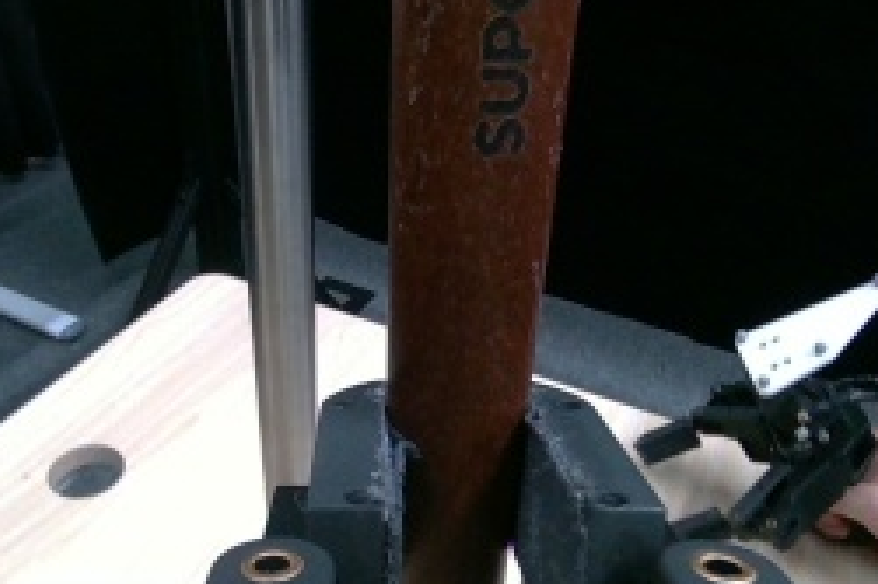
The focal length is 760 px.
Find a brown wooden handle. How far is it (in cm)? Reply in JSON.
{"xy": [484, 33], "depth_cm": 7.1}
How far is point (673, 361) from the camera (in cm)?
155.6
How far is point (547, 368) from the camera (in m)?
1.521
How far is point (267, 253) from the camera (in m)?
0.197
